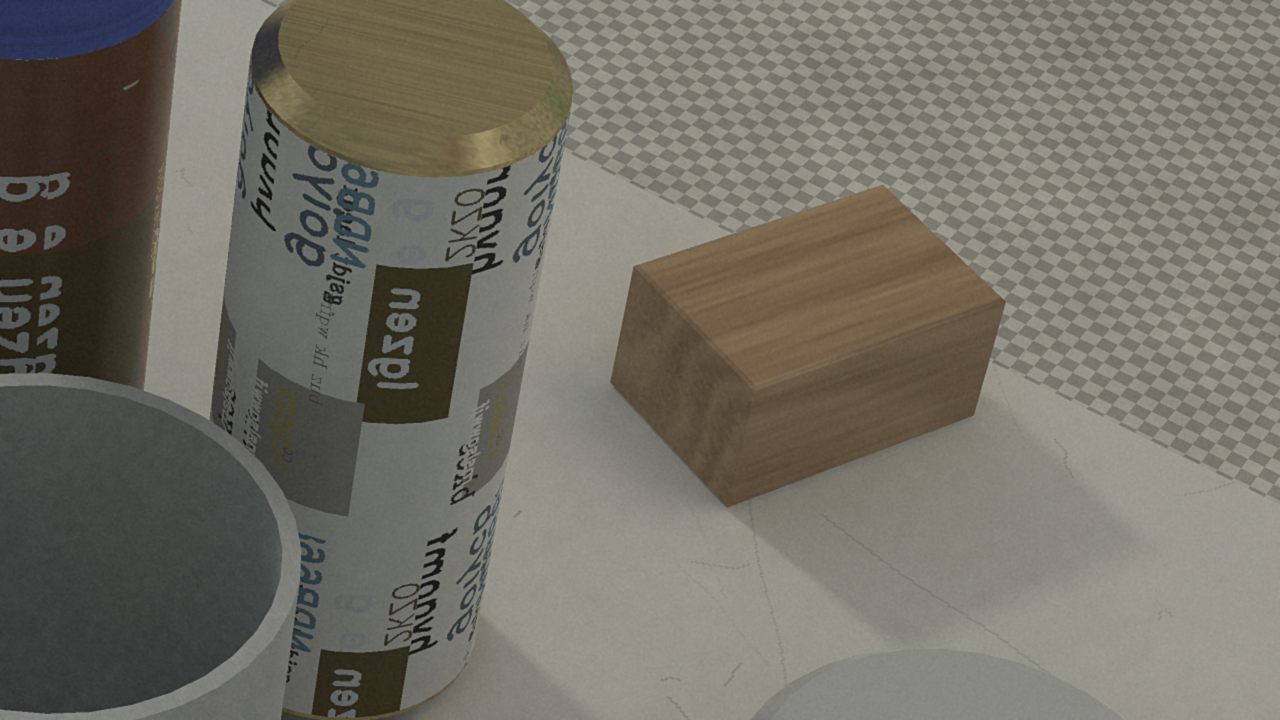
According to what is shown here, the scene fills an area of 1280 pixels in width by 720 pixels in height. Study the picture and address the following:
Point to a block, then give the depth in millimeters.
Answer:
(805, 343), 754 millimeters

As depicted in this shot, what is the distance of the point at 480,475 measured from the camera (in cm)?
67.2

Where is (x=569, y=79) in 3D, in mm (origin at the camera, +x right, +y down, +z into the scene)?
(-12, -46, 640)

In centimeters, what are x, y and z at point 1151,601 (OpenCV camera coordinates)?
(10.0, 4.7, 76.1)

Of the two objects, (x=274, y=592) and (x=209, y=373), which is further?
(x=209, y=373)

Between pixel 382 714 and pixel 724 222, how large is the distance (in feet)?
4.157

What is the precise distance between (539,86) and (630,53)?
142.6cm

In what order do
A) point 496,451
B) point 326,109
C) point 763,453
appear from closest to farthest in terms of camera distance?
point 326,109 → point 496,451 → point 763,453

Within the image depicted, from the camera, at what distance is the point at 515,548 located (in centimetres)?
74.4

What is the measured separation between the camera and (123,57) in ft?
2.158

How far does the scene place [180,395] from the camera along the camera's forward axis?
762mm

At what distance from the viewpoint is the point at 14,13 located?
641 millimetres

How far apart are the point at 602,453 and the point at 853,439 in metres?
0.050

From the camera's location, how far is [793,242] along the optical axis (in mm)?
777

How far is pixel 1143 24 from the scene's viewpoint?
2.148 m

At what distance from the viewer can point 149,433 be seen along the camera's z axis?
63.9 centimetres

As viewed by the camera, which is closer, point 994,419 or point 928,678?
point 928,678

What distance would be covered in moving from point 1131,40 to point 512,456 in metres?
1.416
